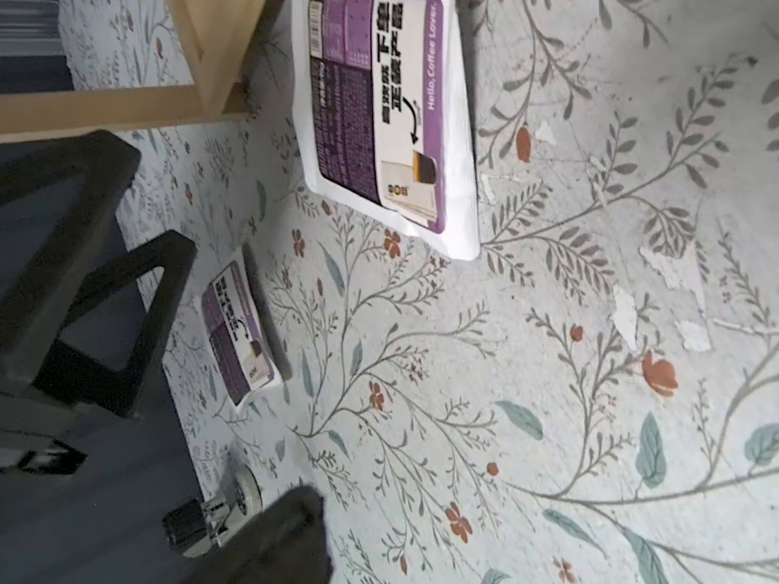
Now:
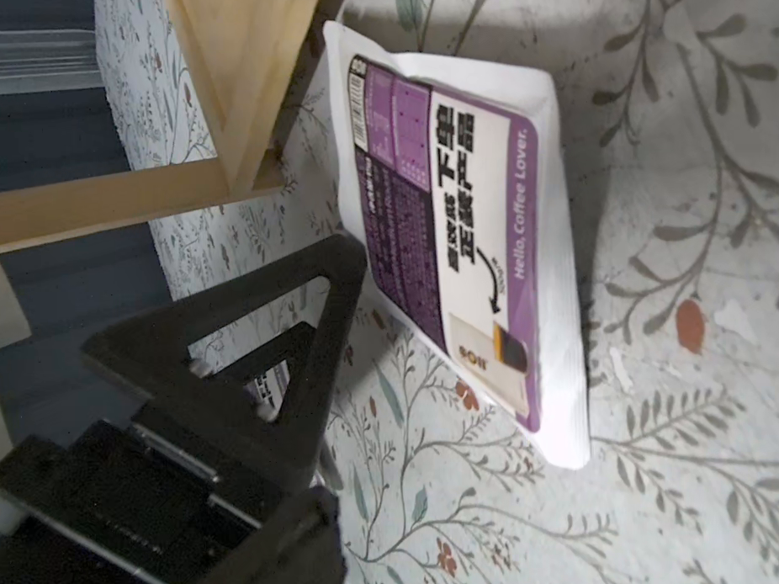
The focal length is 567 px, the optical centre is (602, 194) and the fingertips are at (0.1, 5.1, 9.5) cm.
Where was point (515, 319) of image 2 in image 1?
[428, 142]
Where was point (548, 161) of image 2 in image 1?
[449, 24]
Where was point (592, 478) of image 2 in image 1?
[473, 277]
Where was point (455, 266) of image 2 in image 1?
[387, 119]
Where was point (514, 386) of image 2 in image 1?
[427, 198]
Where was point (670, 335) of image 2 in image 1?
[513, 154]
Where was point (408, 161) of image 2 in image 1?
[355, 51]
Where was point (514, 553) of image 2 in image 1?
[425, 364]
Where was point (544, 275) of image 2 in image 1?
[447, 106]
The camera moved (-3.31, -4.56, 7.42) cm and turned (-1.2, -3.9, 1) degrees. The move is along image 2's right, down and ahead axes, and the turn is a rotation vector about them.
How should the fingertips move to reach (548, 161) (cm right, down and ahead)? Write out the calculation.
Same point in image 1: (449, 24)
Lens distortion: small, but non-square pixels can throw off triangulation
Estimated depth ≈ 12.8 cm
Right of the camera = (x - centre x) · depth / focal length = (548 - 602) · 12.8 / 567 = -1.2 cm
Down from the camera = (y - centre y) · depth / focal length = (161 - 194) · 12.8 / 567 = -0.7 cm
From the fingertips = (right, down, depth) - fingertips = (-1.2, -0.7, 12.8) - (0.1, 5.1, 9.5) = (-1.3, -5.8, 3.3) cm
Between the fingers? no
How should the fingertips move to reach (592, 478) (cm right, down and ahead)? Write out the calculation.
Same point in image 1: (473, 277)
Lens distortion: small
Corrected for the turn = (473, 277) rotated by (1.2, 3.9, -1) degrees = (515, 266)
Parallax in y = 266 - 478 = -212 px
Pixels from centre = 266 - 194 = 72 px
Depth = (focal length · move down - pixels from centre · move ahead) / parallax = (567 · (-4.56) - 72 · 7.42) / (-212) = (-2585.52 - 534.24) / (-212) = -3119.76 / (-212) = 14.7 cm
Right of the camera ≈ -0.2 cm
Down from the camera ≈ 6.9 cm
From the fingertips = (right, down, depth) - fingertips = (-0.2, 6.9, 14.7) - (0.1, 5.1, 9.5) = (-0.3, 1.8, 5.2) cm
Between the fingers? no
